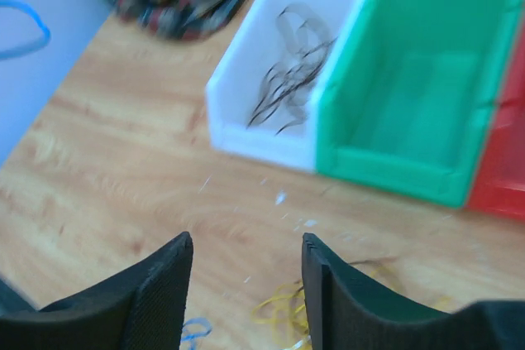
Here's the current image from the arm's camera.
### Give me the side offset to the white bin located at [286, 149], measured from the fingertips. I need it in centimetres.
2.8 cm right.

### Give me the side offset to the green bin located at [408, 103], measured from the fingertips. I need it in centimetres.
14.7 cm right.

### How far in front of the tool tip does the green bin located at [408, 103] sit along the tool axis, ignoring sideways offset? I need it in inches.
8.3 in.

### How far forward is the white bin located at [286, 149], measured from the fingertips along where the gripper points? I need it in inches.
6.5 in.

